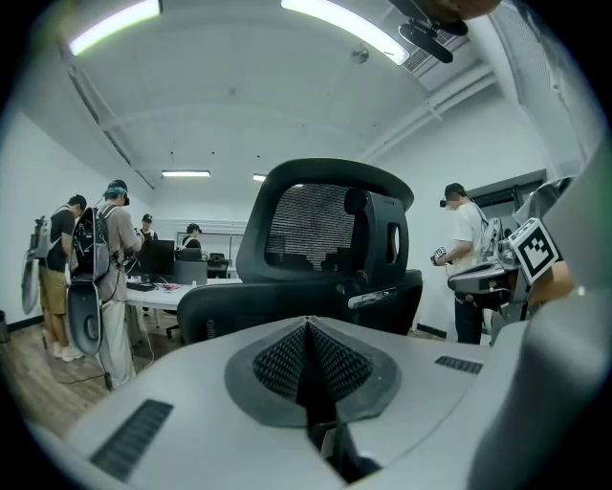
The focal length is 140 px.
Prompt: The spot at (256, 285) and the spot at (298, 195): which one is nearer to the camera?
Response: The spot at (256, 285)

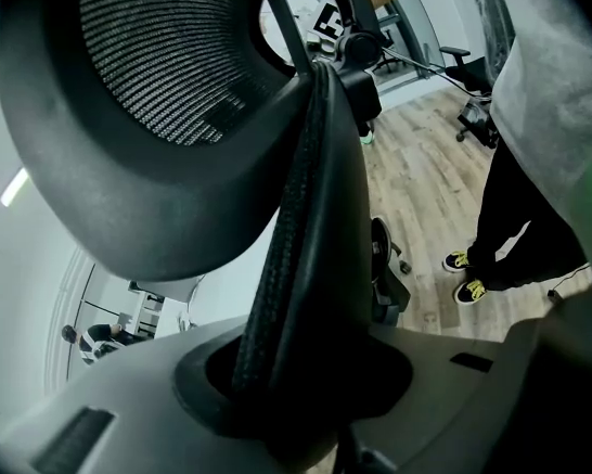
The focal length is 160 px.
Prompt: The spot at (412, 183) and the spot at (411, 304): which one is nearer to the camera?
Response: The spot at (411, 304)

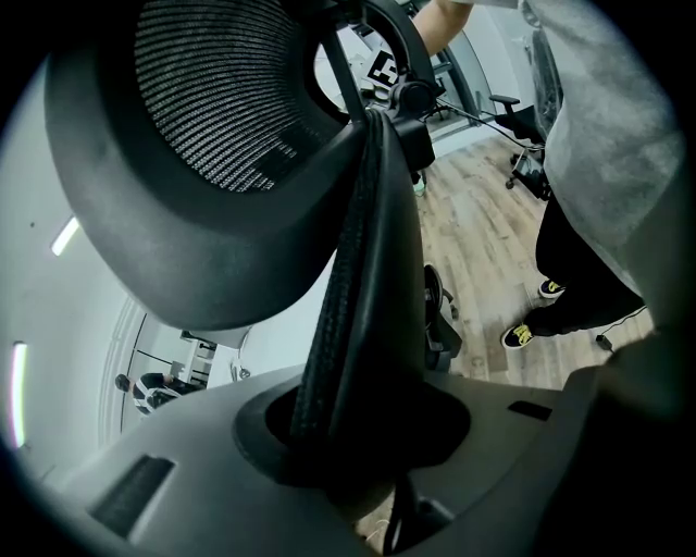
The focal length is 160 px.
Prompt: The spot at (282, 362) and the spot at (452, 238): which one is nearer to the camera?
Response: The spot at (282, 362)

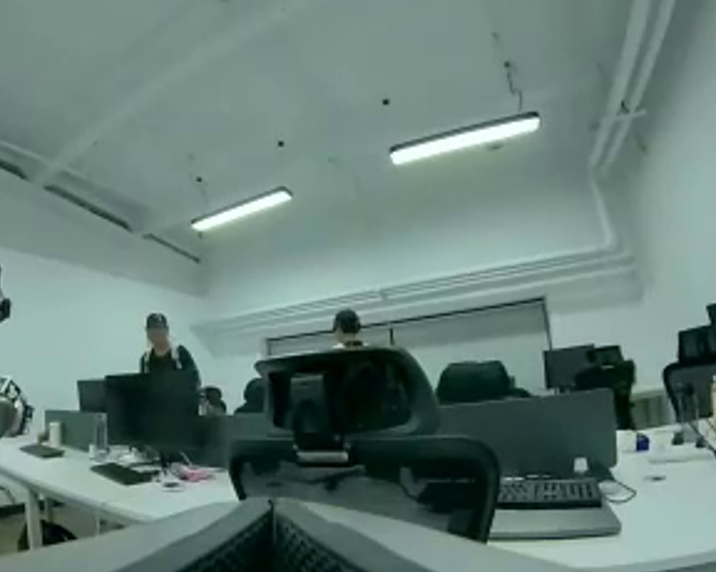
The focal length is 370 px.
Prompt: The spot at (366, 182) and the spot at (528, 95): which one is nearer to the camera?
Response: The spot at (528, 95)

